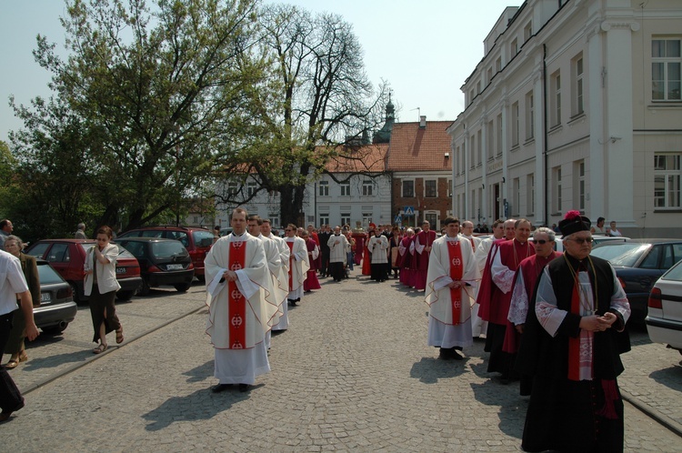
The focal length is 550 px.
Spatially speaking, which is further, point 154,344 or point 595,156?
point 595,156

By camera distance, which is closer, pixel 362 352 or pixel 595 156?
pixel 362 352

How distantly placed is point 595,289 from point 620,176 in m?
15.4

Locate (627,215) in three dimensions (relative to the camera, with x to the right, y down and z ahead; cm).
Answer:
(904, -36, 1731)

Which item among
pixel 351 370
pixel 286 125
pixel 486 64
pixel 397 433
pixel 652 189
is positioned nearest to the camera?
pixel 397 433

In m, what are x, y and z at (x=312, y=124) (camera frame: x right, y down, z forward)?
(-1.93, -6.89, 37.00)

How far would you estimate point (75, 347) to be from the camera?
855 cm

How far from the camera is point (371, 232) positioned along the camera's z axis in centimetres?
2191

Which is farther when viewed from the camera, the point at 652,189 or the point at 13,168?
the point at 13,168

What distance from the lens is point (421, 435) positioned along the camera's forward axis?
15.3 ft

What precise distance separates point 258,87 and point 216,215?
665 centimetres

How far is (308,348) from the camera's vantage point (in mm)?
8297

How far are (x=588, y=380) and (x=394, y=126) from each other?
5904 cm

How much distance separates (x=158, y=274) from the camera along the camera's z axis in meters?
15.0

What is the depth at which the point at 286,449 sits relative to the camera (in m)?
4.37

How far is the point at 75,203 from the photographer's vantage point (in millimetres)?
23125

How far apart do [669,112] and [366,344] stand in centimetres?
1466

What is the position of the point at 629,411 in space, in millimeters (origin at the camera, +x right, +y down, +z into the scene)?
(2828, 1813, 5379)

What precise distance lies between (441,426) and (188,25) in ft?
70.1

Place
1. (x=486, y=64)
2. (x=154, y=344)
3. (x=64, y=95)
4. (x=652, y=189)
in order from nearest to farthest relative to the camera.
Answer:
(x=154, y=344)
(x=652, y=189)
(x=64, y=95)
(x=486, y=64)

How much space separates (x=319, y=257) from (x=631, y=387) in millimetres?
16808

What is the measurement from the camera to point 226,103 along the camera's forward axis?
23328mm

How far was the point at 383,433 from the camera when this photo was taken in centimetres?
471
